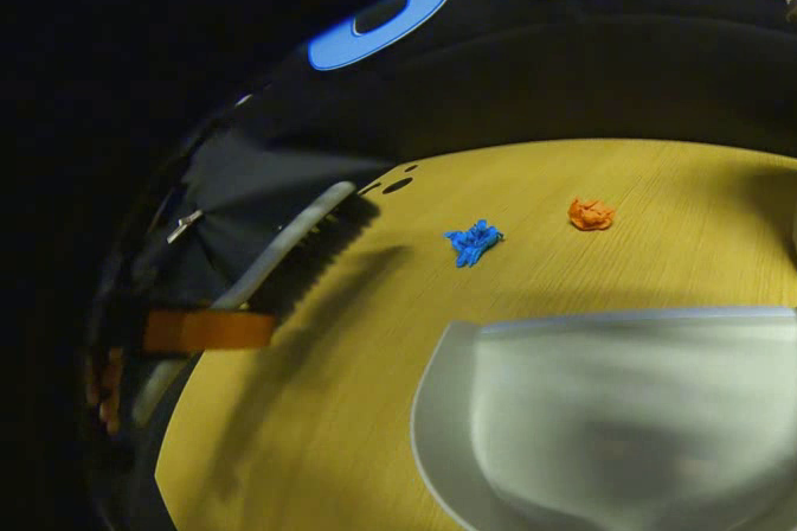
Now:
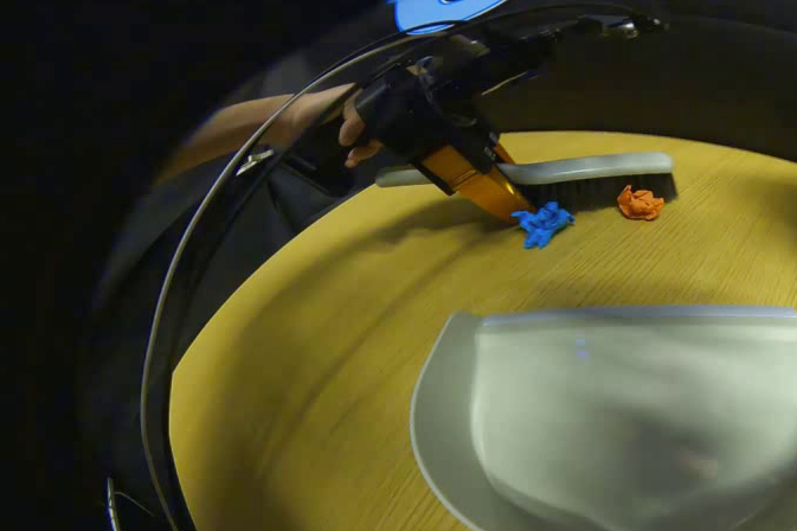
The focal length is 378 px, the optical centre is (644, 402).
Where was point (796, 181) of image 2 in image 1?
[736, 166]
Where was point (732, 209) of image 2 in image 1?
[681, 204]
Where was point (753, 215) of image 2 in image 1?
[702, 207]
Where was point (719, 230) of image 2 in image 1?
[672, 226]
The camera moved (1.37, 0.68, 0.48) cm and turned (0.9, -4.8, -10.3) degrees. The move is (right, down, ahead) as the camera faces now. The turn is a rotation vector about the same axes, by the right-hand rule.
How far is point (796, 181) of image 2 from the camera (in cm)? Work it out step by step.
Match in image 1: (736, 166)
Lens distortion: too large to triangulate
Depth by eye ≈ 32.2 cm
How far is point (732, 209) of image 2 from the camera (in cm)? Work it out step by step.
Match in image 1: (681, 204)
Lens distortion: too large to triangulate
Depth by eye ≈ 28.1 cm
